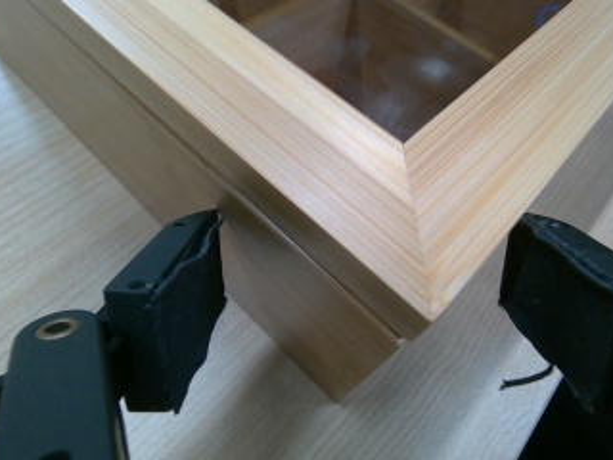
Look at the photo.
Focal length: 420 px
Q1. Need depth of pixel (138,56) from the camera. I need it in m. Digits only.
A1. 0.079

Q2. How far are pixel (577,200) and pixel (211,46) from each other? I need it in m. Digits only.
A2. 0.182

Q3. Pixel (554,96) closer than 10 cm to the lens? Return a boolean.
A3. True

